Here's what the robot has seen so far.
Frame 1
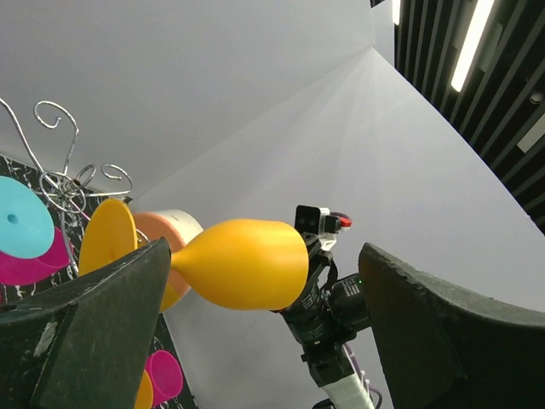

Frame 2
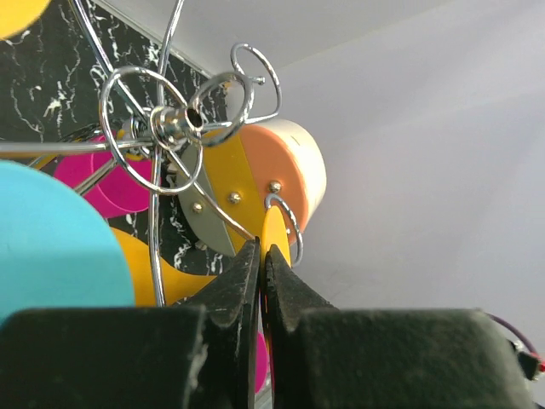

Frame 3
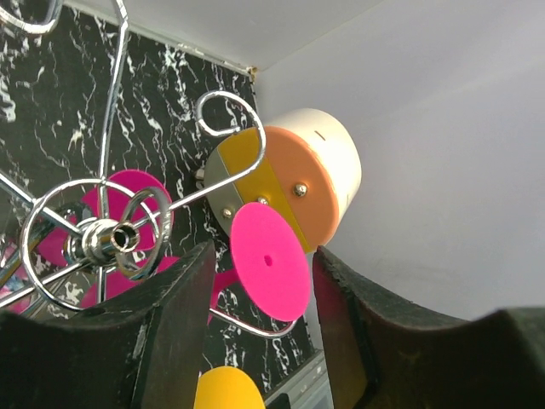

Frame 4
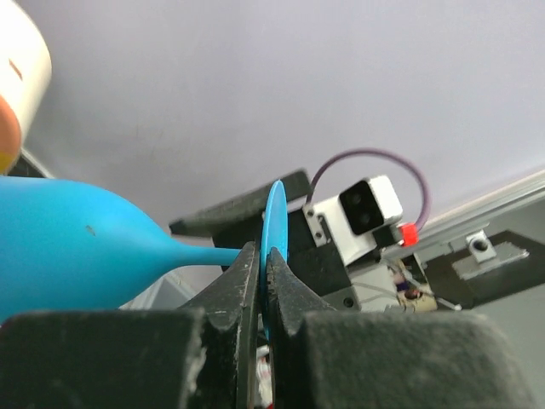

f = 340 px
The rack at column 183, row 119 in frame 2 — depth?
13.3 cm or so.
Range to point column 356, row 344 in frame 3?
I'd estimate 7.6 cm.
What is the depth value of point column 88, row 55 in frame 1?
Somewhere near 70.3 cm.
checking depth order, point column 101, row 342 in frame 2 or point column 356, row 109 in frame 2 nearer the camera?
Point column 101, row 342 in frame 2 is closest.
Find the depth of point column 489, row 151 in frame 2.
It's 62.4 cm away.
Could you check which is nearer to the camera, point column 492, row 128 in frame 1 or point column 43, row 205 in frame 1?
I'd say point column 43, row 205 in frame 1.
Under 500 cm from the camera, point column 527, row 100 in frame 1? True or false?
True.
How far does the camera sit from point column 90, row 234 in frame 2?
Maybe 9.0 cm.
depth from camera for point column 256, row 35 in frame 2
74.6 cm or so.
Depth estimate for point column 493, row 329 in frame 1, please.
I'd estimate 5.9 cm.
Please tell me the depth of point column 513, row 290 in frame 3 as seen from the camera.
Estimated at 57.2 cm.
